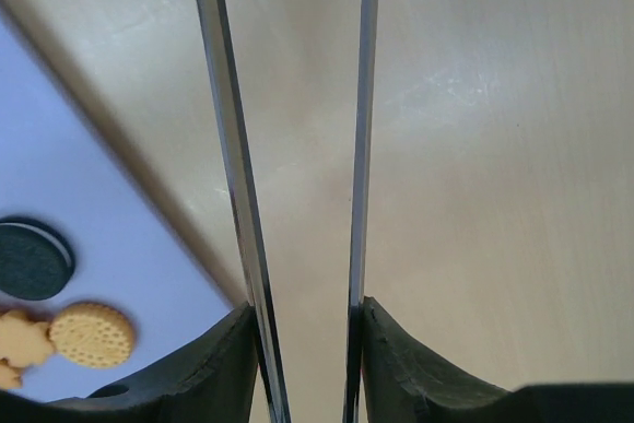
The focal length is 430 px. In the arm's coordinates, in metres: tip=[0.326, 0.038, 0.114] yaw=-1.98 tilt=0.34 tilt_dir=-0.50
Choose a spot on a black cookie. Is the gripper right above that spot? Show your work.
Black cookie: at (22, 255)
Spot straight below the gripper: (308, 203)
Gap right in the image: about -0.144 m
Gap up in the image: about -0.017 m
Image right, in the arm's axes = (cos(yaw), sin(yaw)) = (cos(-1.98), sin(-1.98)) = (-0.398, -0.917)
Image up, in the arm's axes = (-sin(yaw), cos(yaw)) = (0.917, -0.398)
Move = gap right * image right + gap up * image up = -0.144 * (-0.398, -0.917) + (-0.017) * (0.917, -0.398) = (0.042, 0.139) m
New position = tip + move = (0.326, 0.038) + (0.042, 0.139) = (0.368, 0.177) m
Length of the move = sqrt(0.042^2 + 0.139^2) = 0.145 m
Lined up (within 0.02 m)? 0.145 >= 0.02, so no
